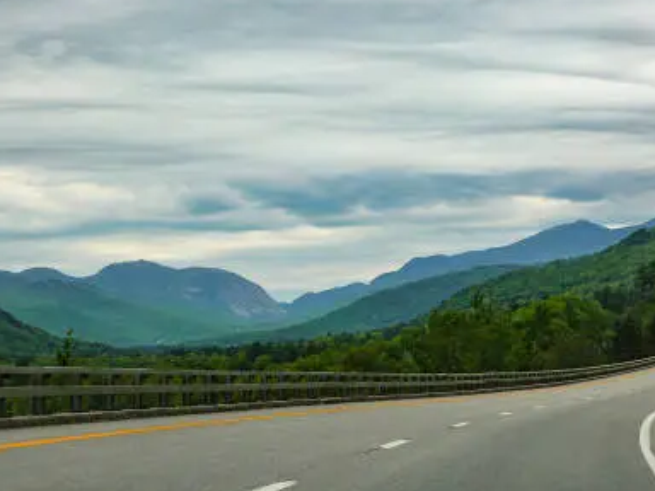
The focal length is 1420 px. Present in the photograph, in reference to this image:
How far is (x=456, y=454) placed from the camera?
19376 mm

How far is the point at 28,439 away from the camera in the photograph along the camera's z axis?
66.5 ft

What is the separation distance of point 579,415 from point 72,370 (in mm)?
14691

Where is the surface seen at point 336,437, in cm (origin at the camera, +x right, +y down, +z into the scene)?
(15, 303, 2242)

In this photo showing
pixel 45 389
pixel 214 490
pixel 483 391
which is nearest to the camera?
pixel 214 490

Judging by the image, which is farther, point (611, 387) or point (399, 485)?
point (611, 387)

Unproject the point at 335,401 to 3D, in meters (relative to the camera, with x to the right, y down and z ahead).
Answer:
(0.25, 5.03, 45.74)

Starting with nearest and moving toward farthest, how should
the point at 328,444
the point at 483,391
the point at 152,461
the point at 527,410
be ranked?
the point at 152,461
the point at 328,444
the point at 527,410
the point at 483,391

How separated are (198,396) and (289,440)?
597 inches

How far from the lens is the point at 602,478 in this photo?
16161 millimetres

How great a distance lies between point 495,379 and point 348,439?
50.9m

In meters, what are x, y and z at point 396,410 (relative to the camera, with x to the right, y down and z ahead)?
(1.81, 4.31, 37.10)

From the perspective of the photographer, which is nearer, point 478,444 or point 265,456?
point 265,456

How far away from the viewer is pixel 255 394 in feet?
130

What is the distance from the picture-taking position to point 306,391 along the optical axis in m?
44.2

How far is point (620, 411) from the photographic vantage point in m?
38.5

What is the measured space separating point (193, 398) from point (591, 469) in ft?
66.8

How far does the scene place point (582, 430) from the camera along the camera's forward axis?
27.6m

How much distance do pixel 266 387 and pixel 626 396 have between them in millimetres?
20064

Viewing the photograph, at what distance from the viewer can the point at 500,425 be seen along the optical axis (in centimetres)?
2886

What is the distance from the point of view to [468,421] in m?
30.1

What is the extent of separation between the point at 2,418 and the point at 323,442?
592 cm

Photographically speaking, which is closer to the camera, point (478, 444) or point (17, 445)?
point (17, 445)
